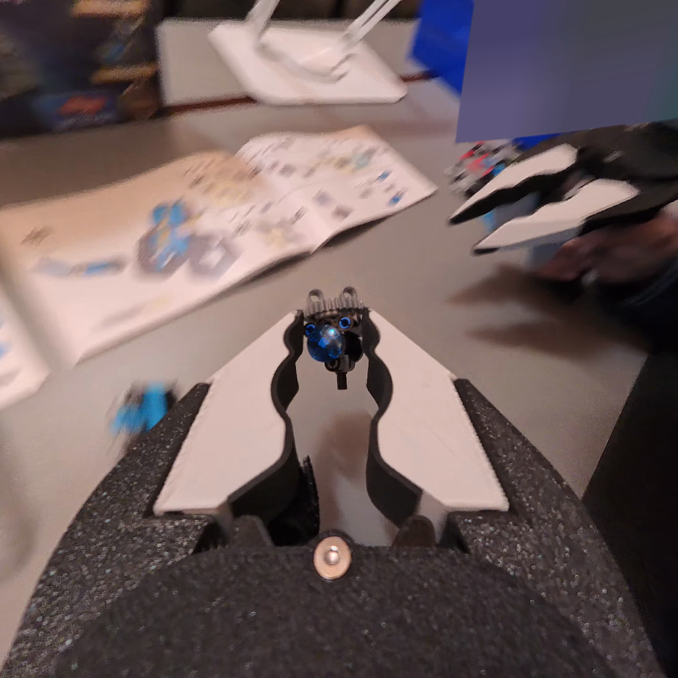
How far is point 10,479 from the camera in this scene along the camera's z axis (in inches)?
6.27

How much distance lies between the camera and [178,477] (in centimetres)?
6.7

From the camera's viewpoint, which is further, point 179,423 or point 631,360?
point 631,360

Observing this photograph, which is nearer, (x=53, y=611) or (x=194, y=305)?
(x=53, y=611)

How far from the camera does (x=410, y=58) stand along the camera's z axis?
54.6 cm

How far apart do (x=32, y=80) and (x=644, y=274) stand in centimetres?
51.9

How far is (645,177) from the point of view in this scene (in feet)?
0.71

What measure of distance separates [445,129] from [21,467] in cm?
55.1

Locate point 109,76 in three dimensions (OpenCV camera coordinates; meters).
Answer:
(-0.184, -0.210, 0.266)

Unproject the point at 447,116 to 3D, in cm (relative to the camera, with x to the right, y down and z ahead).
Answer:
(15.4, -31.6, 47.7)

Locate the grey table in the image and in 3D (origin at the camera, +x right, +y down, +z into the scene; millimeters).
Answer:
[432,305], at (82, -29, 290)

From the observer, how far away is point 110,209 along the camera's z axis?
248 millimetres

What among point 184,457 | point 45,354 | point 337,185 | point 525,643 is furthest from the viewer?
point 337,185

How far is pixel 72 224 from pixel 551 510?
0.31 meters

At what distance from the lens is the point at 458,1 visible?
45.8 centimetres

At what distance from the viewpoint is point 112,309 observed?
213 mm

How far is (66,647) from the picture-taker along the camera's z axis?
0.145 feet

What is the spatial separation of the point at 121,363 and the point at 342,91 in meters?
0.43
